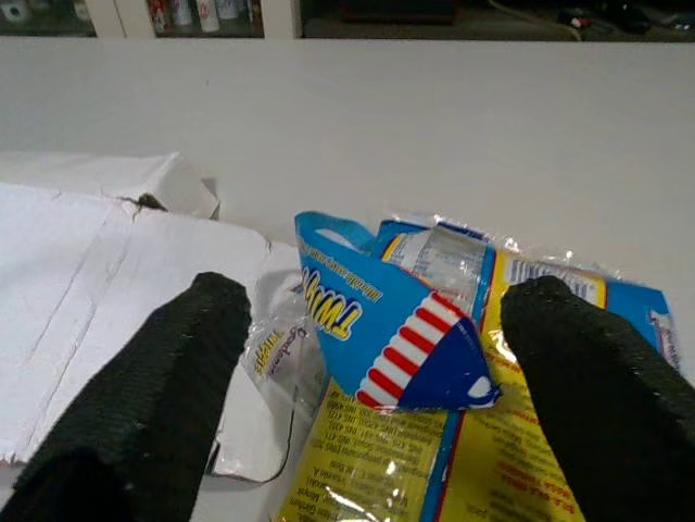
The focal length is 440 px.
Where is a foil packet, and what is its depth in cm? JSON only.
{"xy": [436, 359], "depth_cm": 11.6}
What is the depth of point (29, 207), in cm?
19.1
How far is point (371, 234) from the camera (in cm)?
18.2
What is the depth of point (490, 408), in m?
0.116
